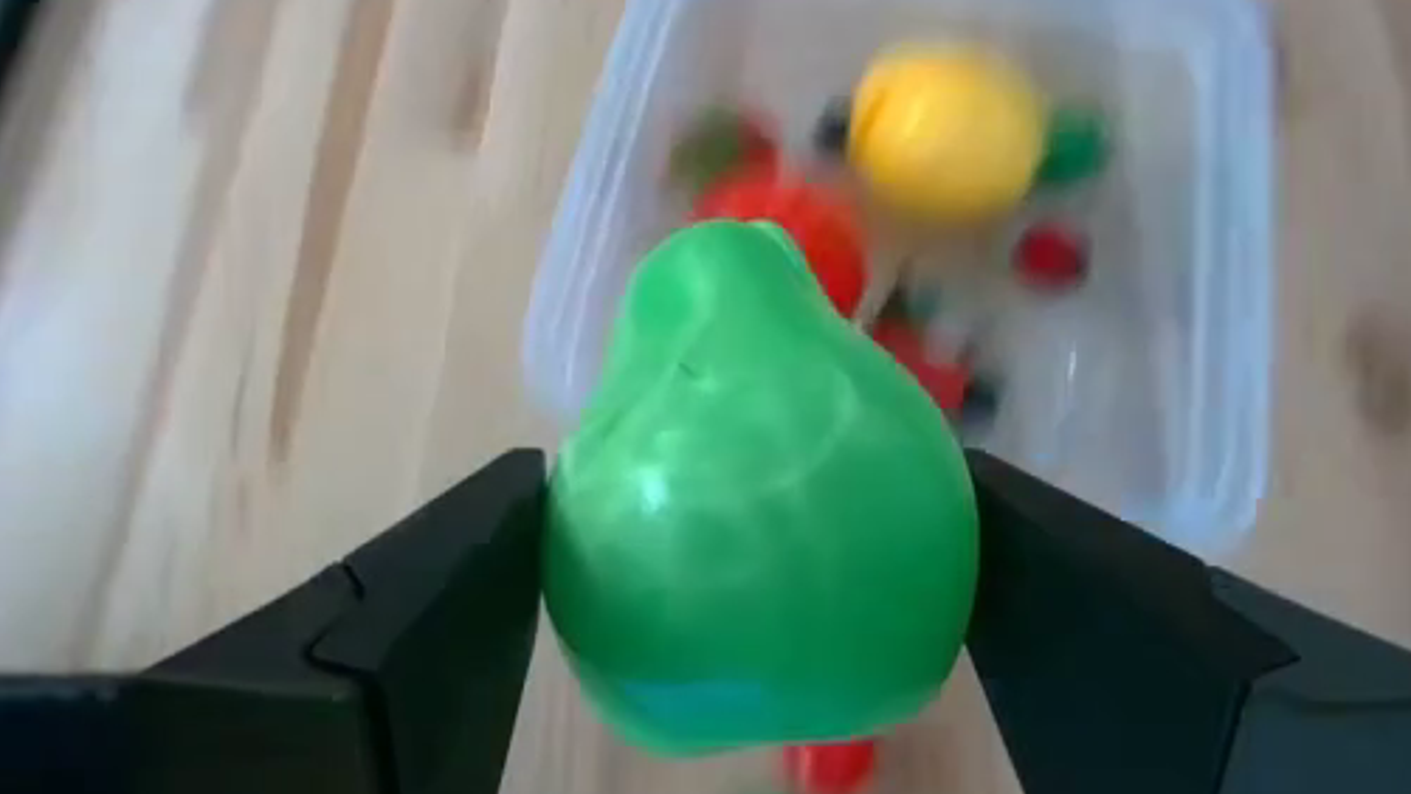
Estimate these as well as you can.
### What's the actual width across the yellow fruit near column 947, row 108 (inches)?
2.2 inches

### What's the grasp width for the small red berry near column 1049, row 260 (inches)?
0.9 inches

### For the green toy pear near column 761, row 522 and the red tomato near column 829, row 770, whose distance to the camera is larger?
the red tomato

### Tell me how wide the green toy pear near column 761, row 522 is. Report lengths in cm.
4.3 centimetres

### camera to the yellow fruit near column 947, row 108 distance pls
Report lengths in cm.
25.7 centimetres

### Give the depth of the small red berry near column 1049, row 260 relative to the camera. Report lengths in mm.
286 millimetres

